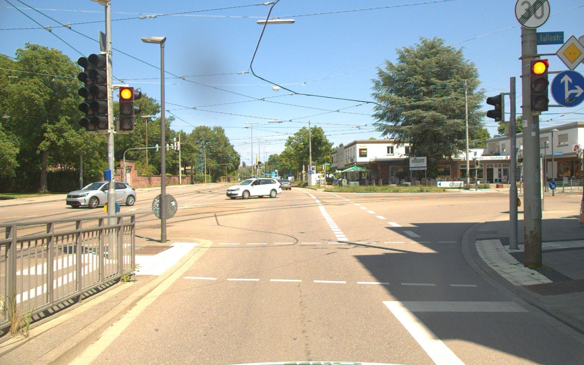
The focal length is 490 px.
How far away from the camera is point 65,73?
156 feet

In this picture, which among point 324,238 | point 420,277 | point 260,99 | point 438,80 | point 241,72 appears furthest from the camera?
point 438,80

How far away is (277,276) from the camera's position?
7.91m

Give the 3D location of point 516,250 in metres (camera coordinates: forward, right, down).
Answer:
(10.18, 4.54, 1.40)

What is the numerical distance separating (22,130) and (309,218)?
39.6m

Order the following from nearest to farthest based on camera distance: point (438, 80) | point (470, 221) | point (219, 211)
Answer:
point (470, 221), point (219, 211), point (438, 80)

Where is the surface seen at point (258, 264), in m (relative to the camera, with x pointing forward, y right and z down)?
(9.04, -0.70, 1.49)

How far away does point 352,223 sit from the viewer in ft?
54.3

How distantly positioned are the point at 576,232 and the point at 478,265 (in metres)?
5.11

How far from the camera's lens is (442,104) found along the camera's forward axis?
5883cm

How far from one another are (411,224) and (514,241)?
18.6ft

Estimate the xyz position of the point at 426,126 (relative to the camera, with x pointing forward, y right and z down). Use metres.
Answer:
(59.33, 15.63, -6.15)

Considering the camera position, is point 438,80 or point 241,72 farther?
point 438,80

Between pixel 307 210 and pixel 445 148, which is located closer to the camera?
pixel 307 210

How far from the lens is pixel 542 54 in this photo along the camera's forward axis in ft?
27.1

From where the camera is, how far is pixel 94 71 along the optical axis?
354 inches

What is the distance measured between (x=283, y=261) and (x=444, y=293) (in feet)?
10.9

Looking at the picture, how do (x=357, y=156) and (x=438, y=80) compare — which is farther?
(x=357, y=156)

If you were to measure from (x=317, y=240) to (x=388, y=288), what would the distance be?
510 centimetres

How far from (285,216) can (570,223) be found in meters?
10.0

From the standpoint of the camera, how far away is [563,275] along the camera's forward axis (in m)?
7.53

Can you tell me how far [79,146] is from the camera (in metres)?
47.9

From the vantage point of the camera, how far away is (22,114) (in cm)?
4645
